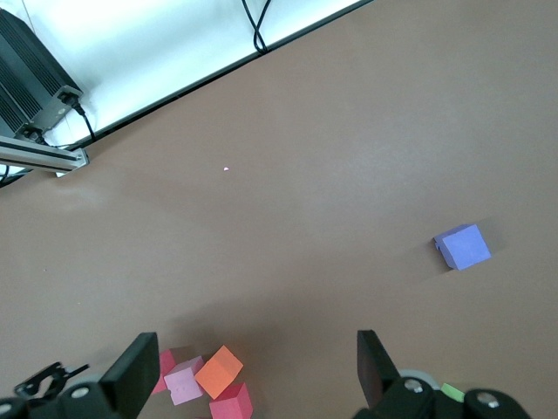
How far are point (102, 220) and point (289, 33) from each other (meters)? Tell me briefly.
Measured in 3D, the distance from point (102, 220) to point (289, 33) is 0.571m.
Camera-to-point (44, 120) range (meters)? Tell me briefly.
From the lens, point (44, 120) is about 0.754m away.
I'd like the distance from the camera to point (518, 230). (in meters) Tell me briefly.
The depth of point (518, 230) is 0.610m.
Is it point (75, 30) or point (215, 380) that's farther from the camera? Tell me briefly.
Comparing point (75, 30) with point (215, 380), the object at greater depth is point (75, 30).
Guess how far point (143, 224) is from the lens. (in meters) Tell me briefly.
Point (143, 224) appears at a camera distance of 0.737m.
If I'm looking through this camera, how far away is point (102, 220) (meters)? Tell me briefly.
The camera sees point (102, 220) at a depth of 0.754m.
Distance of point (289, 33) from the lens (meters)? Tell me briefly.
In this image, the depth of point (289, 33) is roughly 0.684m.
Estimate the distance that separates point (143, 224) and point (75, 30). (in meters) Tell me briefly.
The 3D distance between point (143, 224) and point (75, 30) comes to 0.476m.
